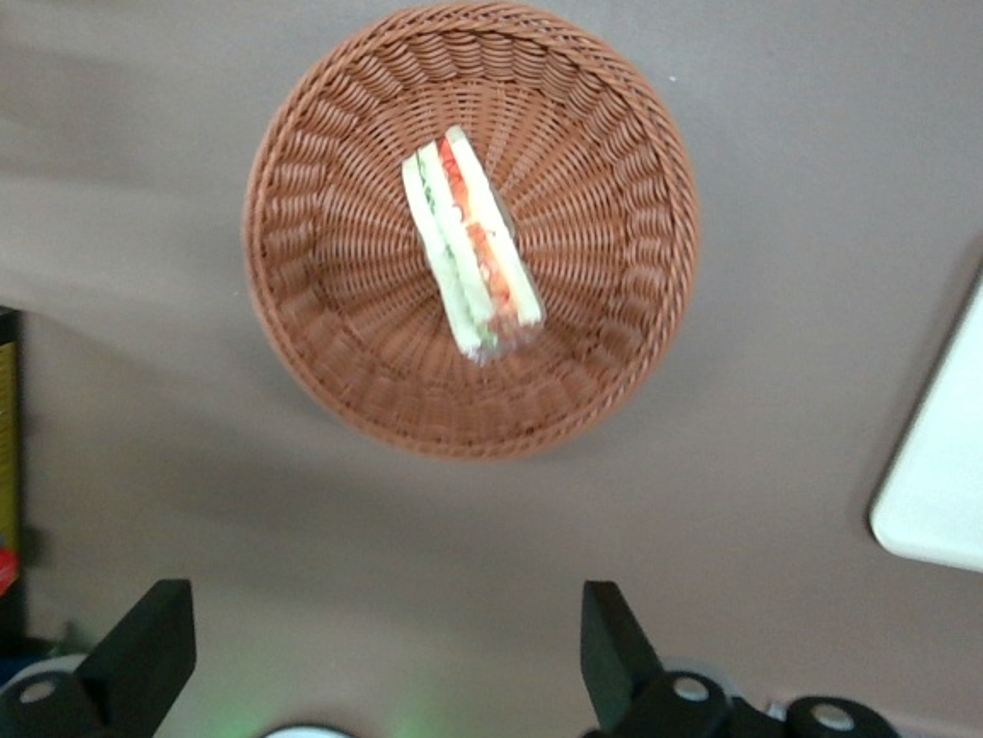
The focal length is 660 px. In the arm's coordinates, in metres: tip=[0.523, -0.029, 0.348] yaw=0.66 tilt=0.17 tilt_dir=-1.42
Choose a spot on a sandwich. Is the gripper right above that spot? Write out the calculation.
Sandwich: at (472, 244)
Going straight down, the gripper lands at: (462, 304)
Error right in the picture ≈ 0.011 m
Error up in the picture ≈ 0.056 m
Picture right, in the arm's axes = (cos(yaw), sin(yaw)) = (cos(0.66), sin(0.66)) = (0.790, 0.613)
Picture up, in the arm's axes = (-sin(yaw), cos(yaw)) = (-0.613, 0.790)
Move = error right · picture right + error up · picture up = 0.011 · (0.790, 0.613) + 0.056 · (-0.613, 0.790) = (-0.026, 0.051) m
New position = tip + move = (0.523, -0.029) + (-0.026, 0.051) = (0.497, 0.022) m
Length of the move = √((-0.026)² + 0.051²) = 0.057 m
Lined up (within 0.02 m)? 0.057 ≥ 0.02, so no
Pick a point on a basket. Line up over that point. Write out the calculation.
Basket: at (321, 326)
Going straight down, the gripper lands at: (462, 304)
Error right in the picture ≈ -0.101 m
Error up in the picture ≈ -0.011 m
Picture right, in the arm's axes = (cos(yaw), sin(yaw)) = (cos(0.66), sin(0.66)) = (0.790, 0.613)
Picture up, in the arm's axes = (-sin(yaw), cos(yaw)) = (-0.613, 0.790)
Move = error right · picture right + error up · picture up = -0.101 · (0.790, 0.613) + (-0.011) · (-0.613, 0.790) = (-0.073, -0.071) m
New position = tip + move = (0.523, -0.029) + (-0.073, -0.071) = (0.450, -0.100) m
Length of the move = √((-0.073)² + (-0.071)²) = 0.102 m
Lined up already (within 0.02 m)? 0.102 ≥ 0.02, so no
